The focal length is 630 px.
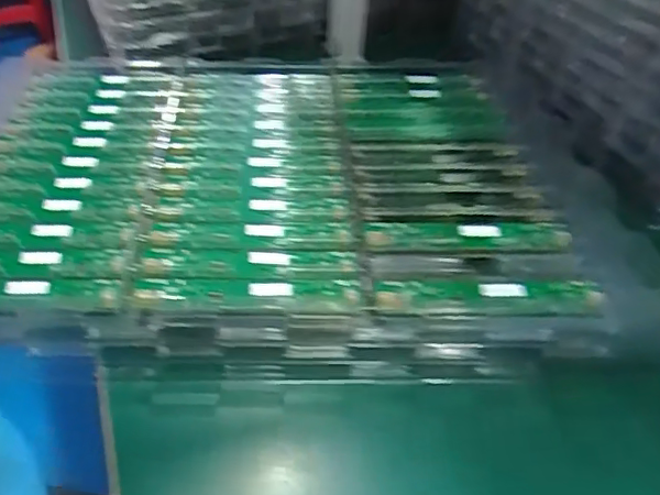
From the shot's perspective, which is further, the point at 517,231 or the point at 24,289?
the point at 517,231

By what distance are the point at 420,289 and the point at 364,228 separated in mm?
82

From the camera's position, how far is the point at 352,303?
1.607ft

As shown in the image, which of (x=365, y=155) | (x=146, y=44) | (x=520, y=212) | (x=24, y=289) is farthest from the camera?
(x=146, y=44)

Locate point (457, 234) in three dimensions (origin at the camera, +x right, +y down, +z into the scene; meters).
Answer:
(0.110, -0.012, 0.565)

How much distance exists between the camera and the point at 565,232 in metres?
0.564

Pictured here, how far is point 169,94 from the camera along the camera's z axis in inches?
28.09

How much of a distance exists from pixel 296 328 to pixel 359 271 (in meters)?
0.075

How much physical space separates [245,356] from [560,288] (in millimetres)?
253

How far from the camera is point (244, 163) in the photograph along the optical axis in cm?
63.3

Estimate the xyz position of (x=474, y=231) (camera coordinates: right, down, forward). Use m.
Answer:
(0.126, -0.015, 0.568)

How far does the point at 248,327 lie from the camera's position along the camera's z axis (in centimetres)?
47.7

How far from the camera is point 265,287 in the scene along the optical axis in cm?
50.2

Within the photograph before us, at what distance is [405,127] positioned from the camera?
2.269 ft

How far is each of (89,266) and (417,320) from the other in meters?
0.269

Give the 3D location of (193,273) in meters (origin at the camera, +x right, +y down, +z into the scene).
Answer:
(-0.113, 0.021, 0.505)

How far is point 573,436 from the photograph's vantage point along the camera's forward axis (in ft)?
1.605

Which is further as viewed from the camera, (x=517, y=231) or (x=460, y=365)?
(x=517, y=231)

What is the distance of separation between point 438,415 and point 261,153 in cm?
31.6

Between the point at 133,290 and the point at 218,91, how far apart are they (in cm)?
34.9

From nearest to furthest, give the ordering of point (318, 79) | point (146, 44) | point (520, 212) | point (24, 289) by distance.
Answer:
1. point (24, 289)
2. point (520, 212)
3. point (318, 79)
4. point (146, 44)

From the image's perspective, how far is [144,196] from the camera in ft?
1.892

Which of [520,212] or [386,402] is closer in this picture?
[386,402]
